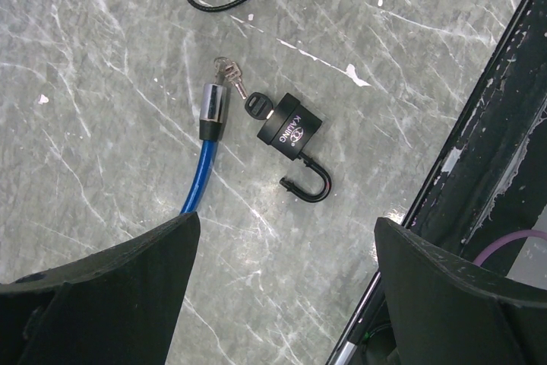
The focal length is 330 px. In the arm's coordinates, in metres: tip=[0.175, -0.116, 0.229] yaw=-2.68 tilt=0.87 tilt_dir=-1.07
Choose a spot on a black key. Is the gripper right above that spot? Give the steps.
Black key: pixel (259, 106)
Where the gripper would land: (305, 197)
Offset right in the picture ≈ -0.049 m
Offset up in the picture ≈ 0.097 m
Picture right, in the arm's axes = (cos(yaw), sin(yaw)) = (cos(-2.68), sin(-2.68)) = (-0.895, -0.445)
Picture up, in the arm's axes = (-sin(yaw), cos(yaw)) = (0.445, -0.895)
Move = offset right · picture right + offset up · picture up = -0.049 · (-0.895, -0.445) + 0.097 · (0.445, -0.895) = (0.087, -0.065) m
New position = tip + move = (0.175, -0.116) + (0.087, -0.065) = (0.262, -0.181) m
Distance to move = √(0.087² + (-0.065)²) = 0.109 m
Lined up (within 0.02 m)? 0.109 ≥ 0.02, so no
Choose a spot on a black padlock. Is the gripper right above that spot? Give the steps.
Black padlock: pixel (290, 127)
Where the gripper would land: (305, 197)
Offset right in the picture ≈ -0.015 m
Offset up in the picture ≈ 0.073 m
Picture right, in the arm's axes = (cos(yaw), sin(yaw)) = (cos(-2.68), sin(-2.68)) = (-0.895, -0.445)
Picture up, in the arm's axes = (-sin(yaw), cos(yaw)) = (0.445, -0.895)
Move = offset right · picture right + offset up · picture up = -0.015 · (-0.895, -0.445) + 0.073 · (0.445, -0.895) = (0.046, -0.059) m
New position = tip + move = (0.175, -0.116) + (0.046, -0.059) = (0.221, -0.175) m
Distance to move = √(0.046² + (-0.059)²) = 0.075 m
Lined up (within 0.02 m)? 0.075 ≥ 0.02, so no
